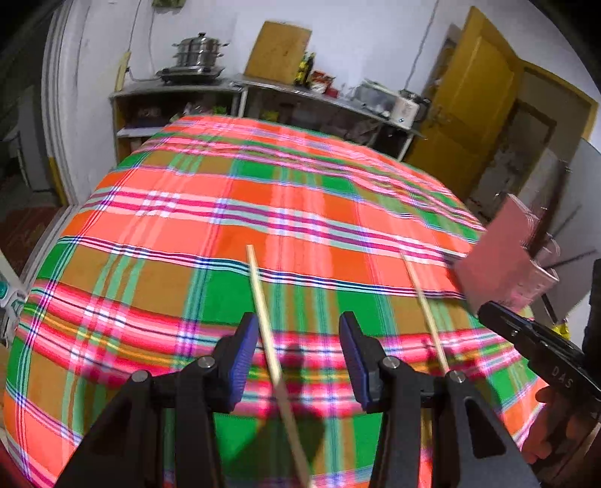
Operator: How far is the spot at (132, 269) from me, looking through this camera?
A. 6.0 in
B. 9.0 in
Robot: A
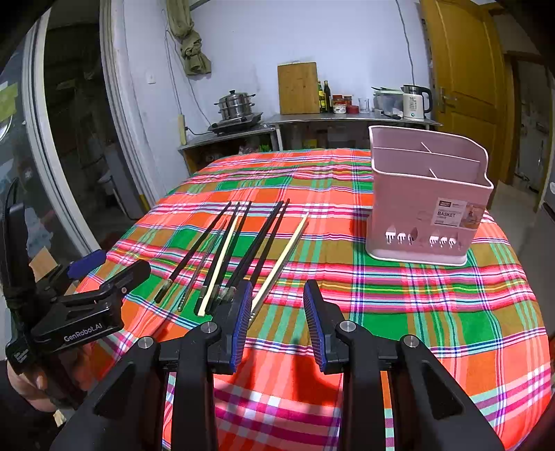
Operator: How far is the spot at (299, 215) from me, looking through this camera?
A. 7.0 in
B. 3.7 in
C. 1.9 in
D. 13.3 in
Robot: D
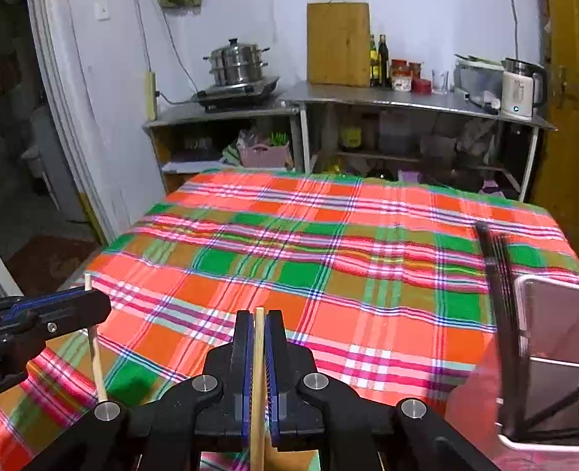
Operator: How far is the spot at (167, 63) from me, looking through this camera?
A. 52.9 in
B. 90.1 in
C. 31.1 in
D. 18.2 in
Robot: A
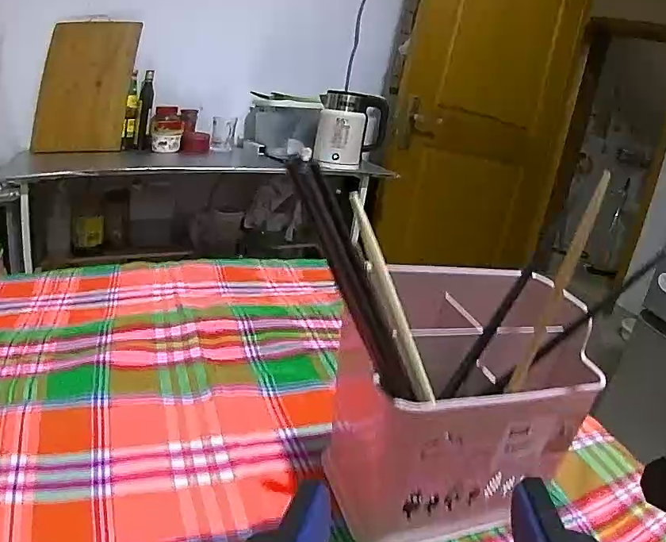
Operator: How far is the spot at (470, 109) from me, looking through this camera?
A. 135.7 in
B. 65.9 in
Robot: B
